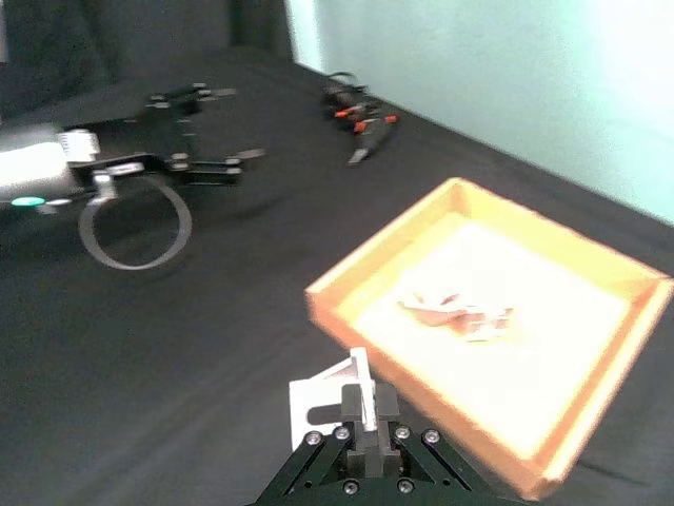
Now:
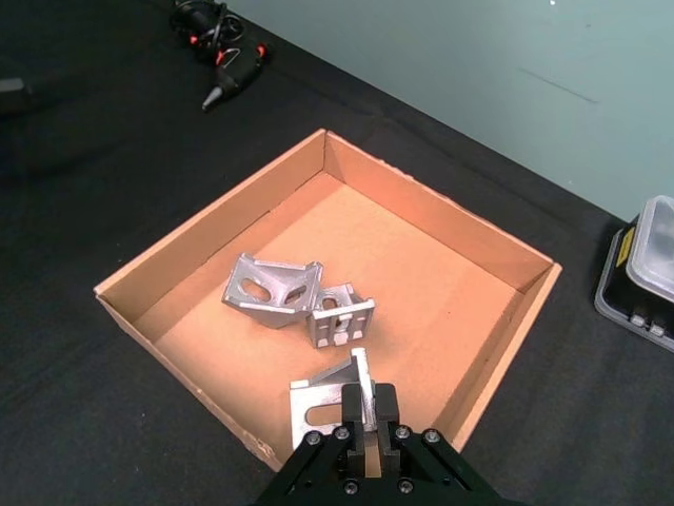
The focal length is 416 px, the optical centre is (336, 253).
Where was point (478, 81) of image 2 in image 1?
[571, 134]
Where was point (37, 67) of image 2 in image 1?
[225, 141]
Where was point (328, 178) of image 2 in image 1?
[456, 216]
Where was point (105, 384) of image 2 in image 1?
[311, 360]
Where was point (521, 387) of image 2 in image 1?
[646, 381]
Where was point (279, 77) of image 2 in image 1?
[405, 139]
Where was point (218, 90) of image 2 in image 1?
[363, 151]
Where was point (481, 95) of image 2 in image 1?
[574, 146]
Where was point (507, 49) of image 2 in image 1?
[598, 104]
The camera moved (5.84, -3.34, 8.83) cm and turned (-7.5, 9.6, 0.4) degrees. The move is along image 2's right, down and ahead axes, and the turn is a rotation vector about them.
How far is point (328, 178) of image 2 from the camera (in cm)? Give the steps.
Same point in image 1: (456, 216)
Lens distortion: small
Without the rotation = (456, 216) rotated by (7.5, -9.6, -0.4) degrees = (384, 162)
Disparity in x = 384 - 328 = 56 px
Pixels from centre = 384 - 336 = 48 px
Depth = (focal length * move right - pixels from centre * move ahead) / disparity = (416 * 5.84 - 48 * 8.83) / 56 = (2429.44 - 423.84) / 56 = 2005.6 / 56 = 35.8 cm
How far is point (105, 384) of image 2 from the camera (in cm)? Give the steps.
Same point in image 1: (311, 360)
Lens distortion: small
Without the rotation = (311, 360) rotated by (7.5, -9.6, -0.4) degrees = (242, 306)
Disparity in x = 242 - 105 = 137 px
Pixels from centre = 242 - 336 = -94 px
Depth = (focal length * move right - pixels from centre * move ahead) / disparity = (416 * 5.84 - (-94) * 8.83) / 137 = (2429.44 - (-830.02)) / 137 = 3259.46 / 137 = 23.8 cm
